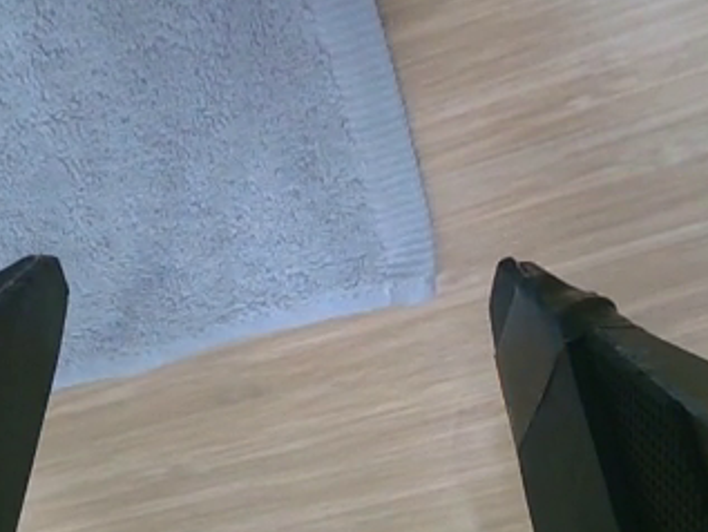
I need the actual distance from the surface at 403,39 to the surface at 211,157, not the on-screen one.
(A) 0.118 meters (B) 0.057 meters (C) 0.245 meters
B
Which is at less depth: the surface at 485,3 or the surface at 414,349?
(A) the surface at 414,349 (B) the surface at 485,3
B
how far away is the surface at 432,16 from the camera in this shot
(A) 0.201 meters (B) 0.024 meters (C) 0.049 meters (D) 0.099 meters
A
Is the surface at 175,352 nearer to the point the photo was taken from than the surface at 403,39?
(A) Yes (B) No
B
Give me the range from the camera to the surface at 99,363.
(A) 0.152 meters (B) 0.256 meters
B
